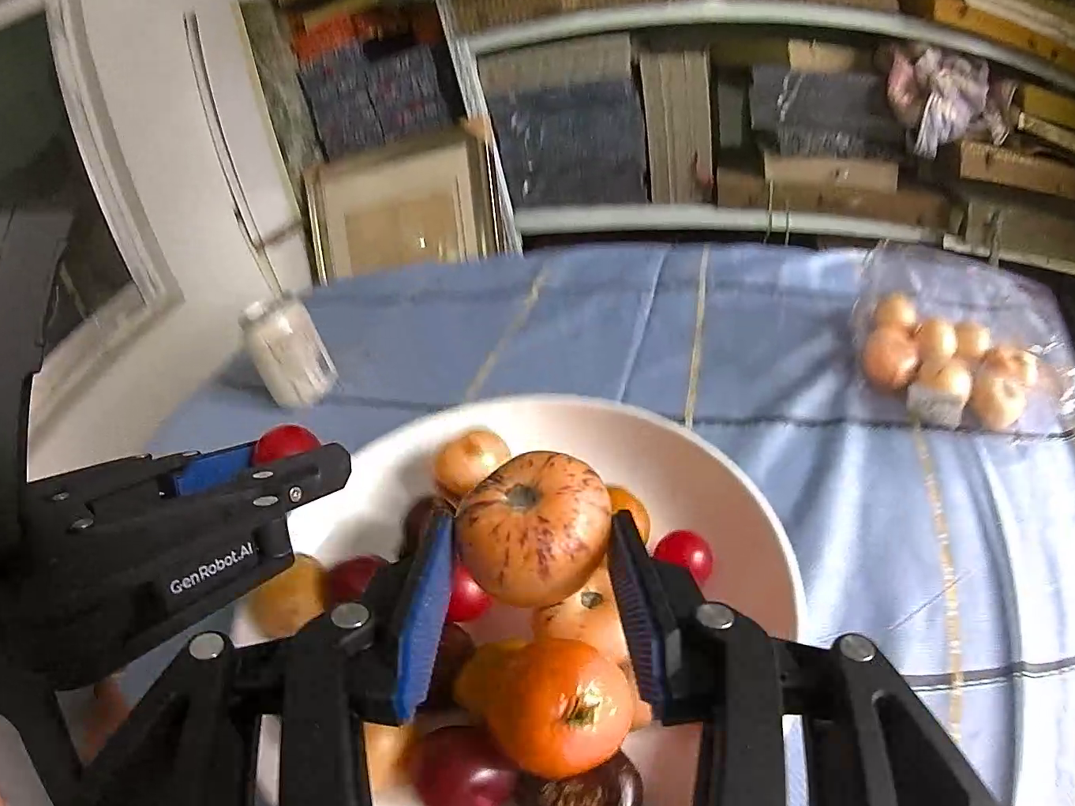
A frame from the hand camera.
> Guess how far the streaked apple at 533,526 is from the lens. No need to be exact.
approx. 10 centimetres
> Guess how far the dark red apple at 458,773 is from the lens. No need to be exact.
approx. 12 centimetres
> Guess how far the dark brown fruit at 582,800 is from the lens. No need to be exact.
approx. 12 centimetres
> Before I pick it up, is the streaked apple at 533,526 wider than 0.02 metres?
yes
